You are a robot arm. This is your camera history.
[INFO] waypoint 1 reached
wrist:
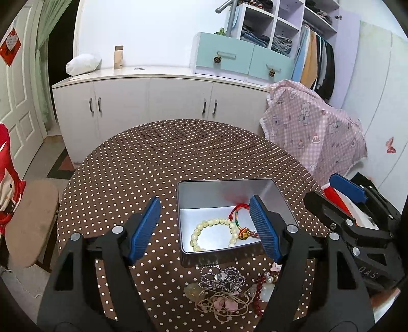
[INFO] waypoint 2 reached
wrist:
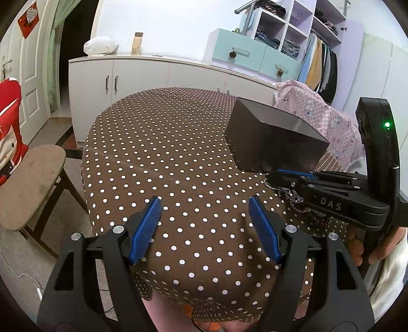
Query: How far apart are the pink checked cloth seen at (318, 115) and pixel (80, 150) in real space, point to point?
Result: The Euclidean distance from the pink checked cloth seen at (318, 115) to pixel (80, 150) measures 1782 millimetres.
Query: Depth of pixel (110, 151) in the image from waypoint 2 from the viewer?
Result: Looking through the camera, pixel (110, 151) in the image from waypoint 2 is about 158 millimetres away.
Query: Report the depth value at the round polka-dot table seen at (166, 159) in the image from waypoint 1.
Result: The round polka-dot table seen at (166, 159) in the image from waypoint 1 lies at roughly 319 millimetres from the camera.
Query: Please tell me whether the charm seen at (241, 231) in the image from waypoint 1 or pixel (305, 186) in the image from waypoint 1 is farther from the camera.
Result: Comparing pixel (305, 186) in the image from waypoint 1 and the charm seen at (241, 231) in the image from waypoint 1, the more distant object is pixel (305, 186) in the image from waypoint 1.
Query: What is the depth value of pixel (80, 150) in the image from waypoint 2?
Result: In camera coordinates, pixel (80, 150) in the image from waypoint 2 has a depth of 1049 millimetres.
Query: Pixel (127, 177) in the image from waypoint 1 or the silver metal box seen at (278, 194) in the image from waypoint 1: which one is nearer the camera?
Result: Of pixel (127, 177) in the image from waypoint 1 and the silver metal box seen at (278, 194) in the image from waypoint 1, the one in front from the camera's view is the silver metal box seen at (278, 194) in the image from waypoint 1.
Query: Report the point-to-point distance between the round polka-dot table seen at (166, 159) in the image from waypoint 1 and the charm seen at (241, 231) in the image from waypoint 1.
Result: A string stretched from the round polka-dot table seen at (166, 159) in the image from waypoint 1 to the charm seen at (241, 231) in the image from waypoint 1 would measure 204 millimetres.
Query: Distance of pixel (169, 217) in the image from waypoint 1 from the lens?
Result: Pixel (169, 217) in the image from waypoint 1 has a depth from the camera of 217 millimetres.
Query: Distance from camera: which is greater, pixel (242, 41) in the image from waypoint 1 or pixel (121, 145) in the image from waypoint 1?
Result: Between pixel (121, 145) in the image from waypoint 1 and pixel (242, 41) in the image from waypoint 1, the one that lies farther from the camera is pixel (242, 41) in the image from waypoint 1.
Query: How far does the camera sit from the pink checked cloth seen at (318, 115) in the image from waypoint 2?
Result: The camera is separated from the pink checked cloth seen at (318, 115) in the image from waypoint 2 by 719 millimetres.
